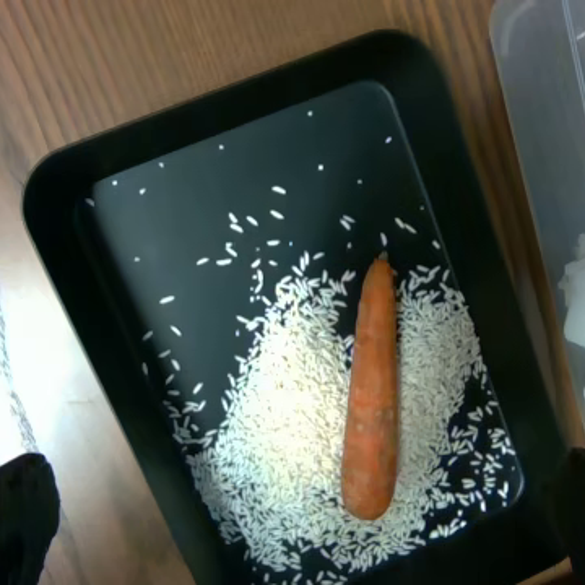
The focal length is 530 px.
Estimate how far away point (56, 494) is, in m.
0.096
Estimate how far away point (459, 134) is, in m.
0.235
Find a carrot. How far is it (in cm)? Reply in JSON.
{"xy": [372, 415], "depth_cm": 25.6}
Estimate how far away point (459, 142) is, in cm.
23.7
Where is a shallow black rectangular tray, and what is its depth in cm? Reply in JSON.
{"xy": [499, 551], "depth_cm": 29.0}
